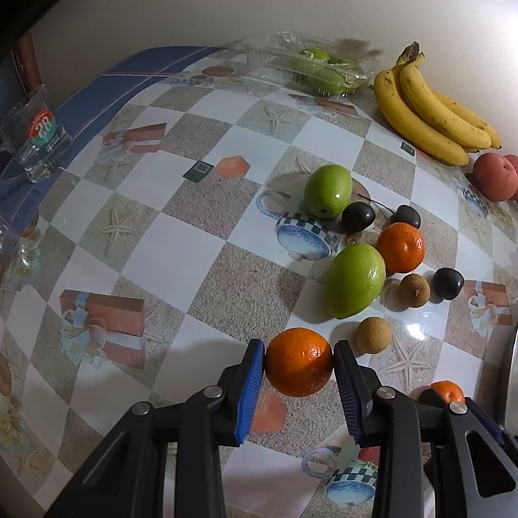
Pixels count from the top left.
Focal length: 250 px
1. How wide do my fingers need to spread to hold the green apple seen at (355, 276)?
Somewhere near 5.2 centimetres.
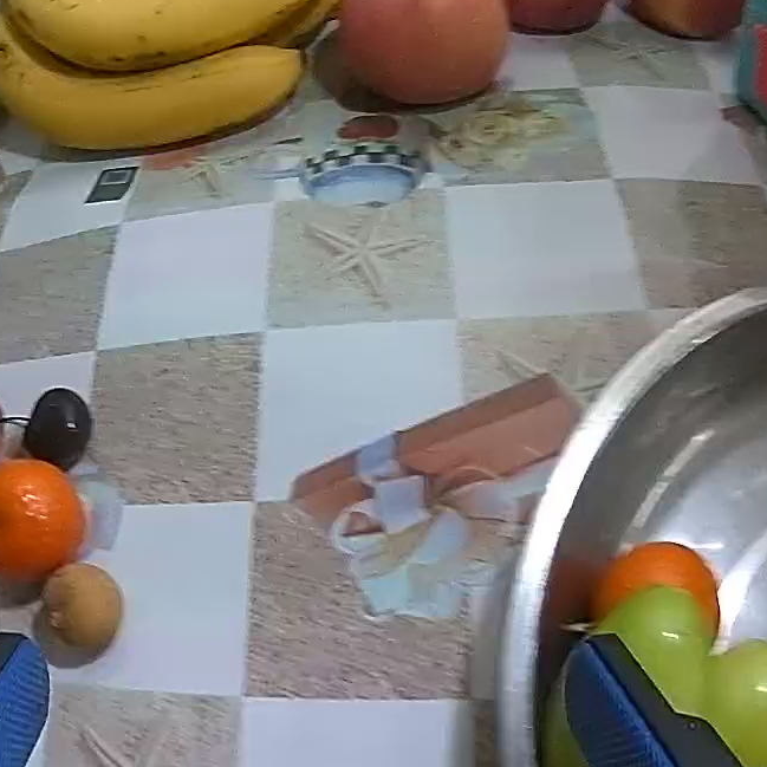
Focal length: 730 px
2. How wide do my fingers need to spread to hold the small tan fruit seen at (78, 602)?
Somewhere near 2.6 centimetres.
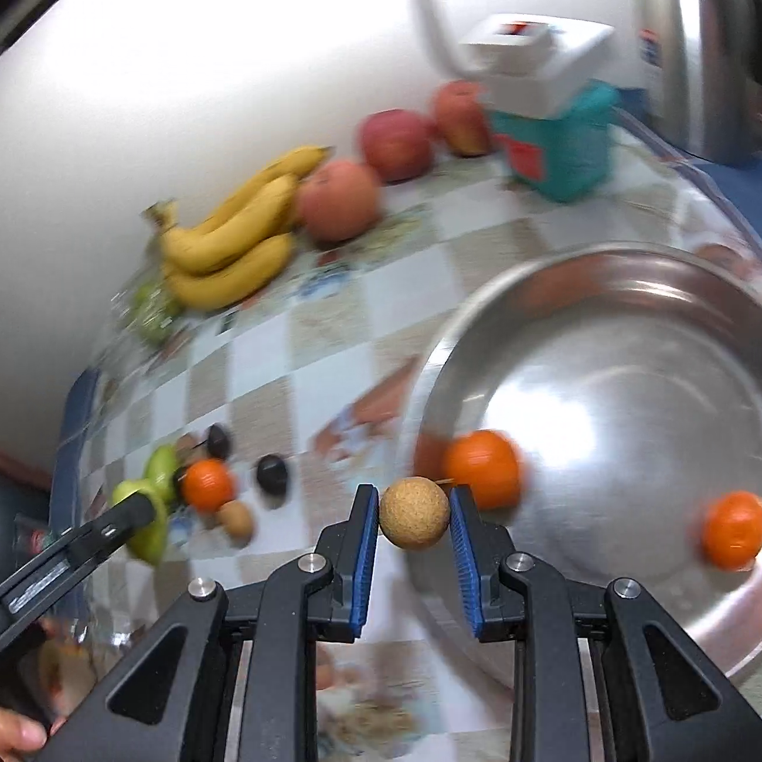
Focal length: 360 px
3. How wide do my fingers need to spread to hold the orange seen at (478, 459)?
Somewhere near 3.4 centimetres.
